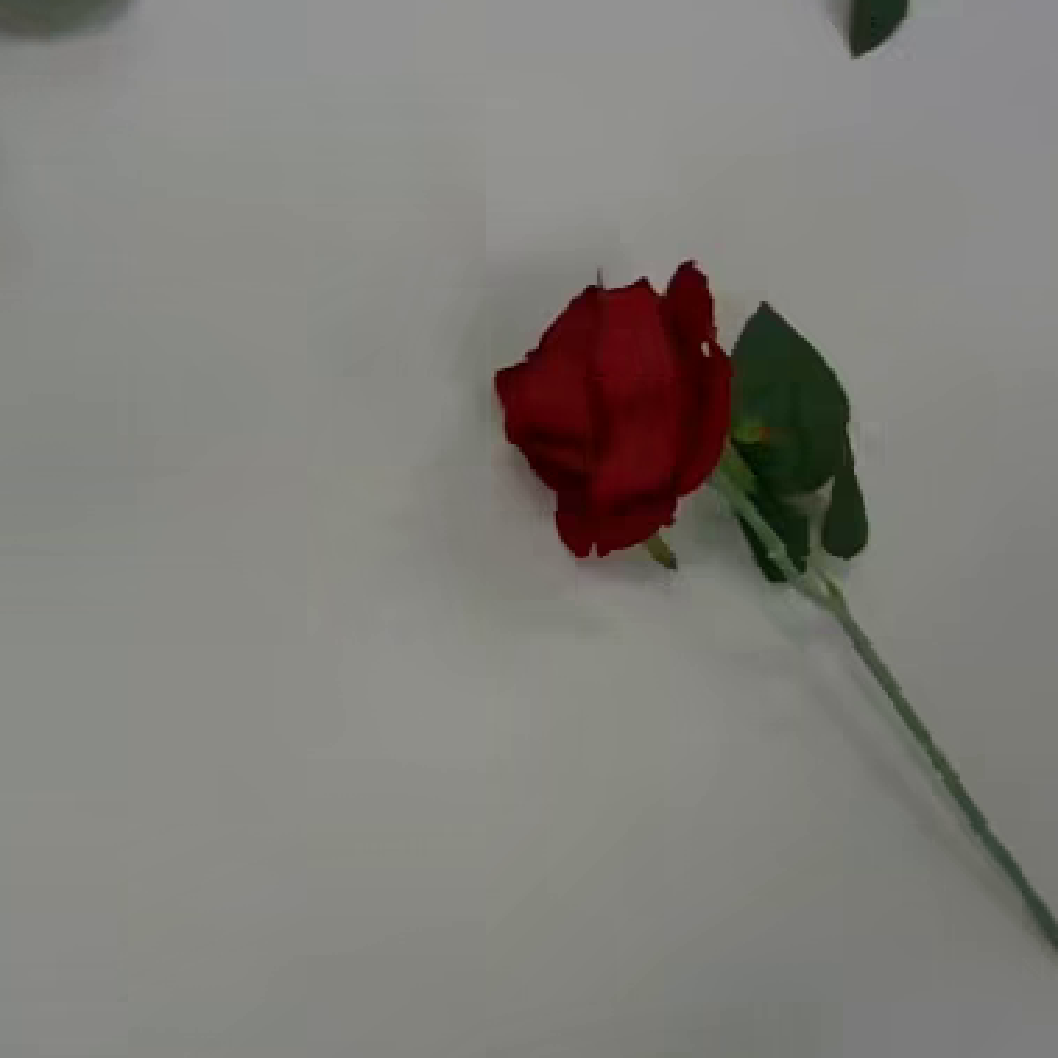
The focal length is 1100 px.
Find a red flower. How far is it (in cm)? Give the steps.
Pixel: (629, 406)
Opposite edges: (588, 288), (653, 531)
Size in the image = √((653 − 588)² + (531 − 288)²) = 252 px
Real size ≈ 7.8 cm
Depth = focal length × real size ÷ size in the image = 1100 × 7.8 ÷ 252 = 34.0 cm
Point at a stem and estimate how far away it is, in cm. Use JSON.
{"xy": [824, 593], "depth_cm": 41.3}
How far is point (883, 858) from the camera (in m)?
0.40
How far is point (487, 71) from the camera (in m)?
0.41
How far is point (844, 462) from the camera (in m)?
0.39
